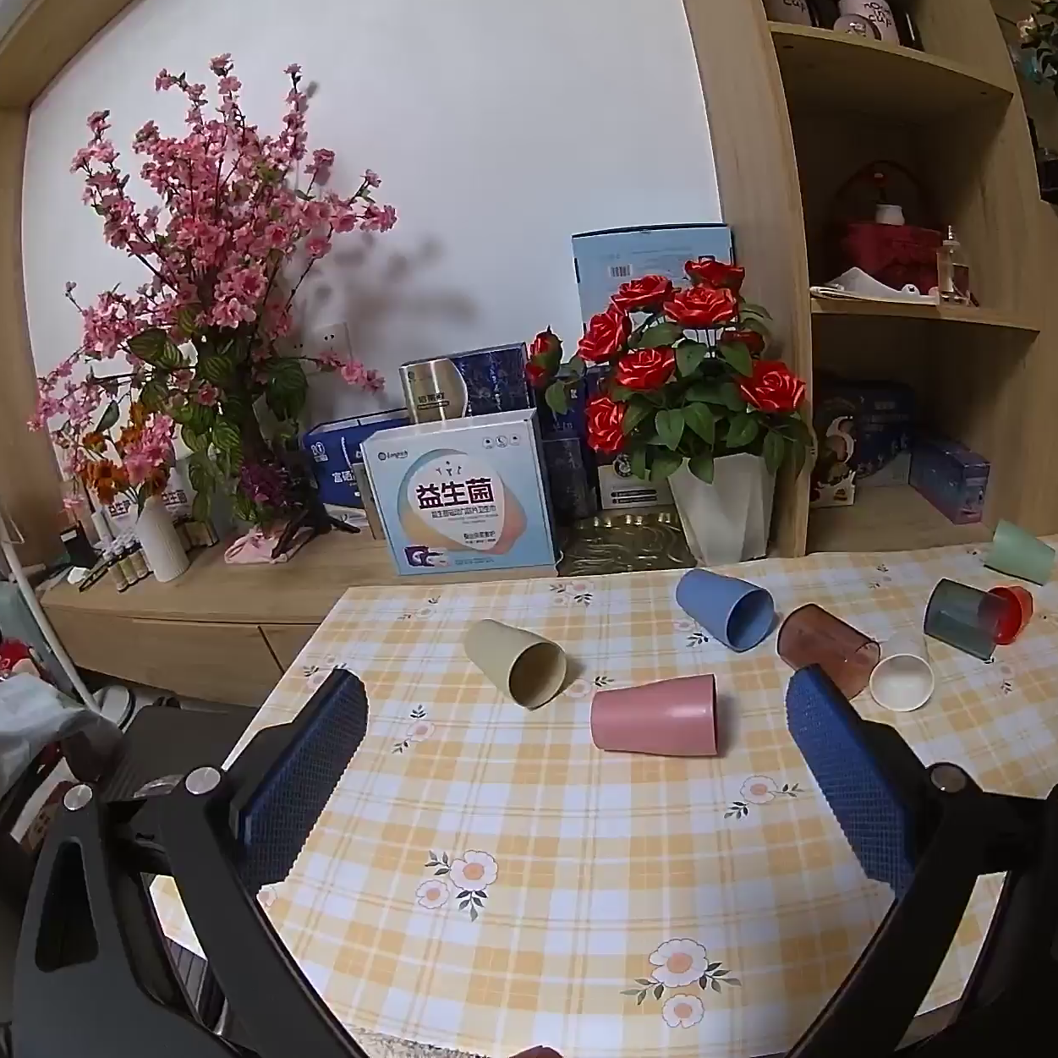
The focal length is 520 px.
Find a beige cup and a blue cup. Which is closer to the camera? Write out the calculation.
Beige cup: pixel (503, 655), depth ≈ 49.6 cm
Blue cup: pixel (734, 609), depth ≈ 56.9 cm
Compare the depths: 49.6 < 56.9
Closer to the camera: beige cup
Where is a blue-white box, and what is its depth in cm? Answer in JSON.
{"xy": [461, 495], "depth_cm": 78.4}
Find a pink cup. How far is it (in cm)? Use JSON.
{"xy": [668, 716], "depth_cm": 40.1}
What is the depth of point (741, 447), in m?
0.615
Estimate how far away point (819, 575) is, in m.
0.651
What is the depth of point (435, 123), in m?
0.773
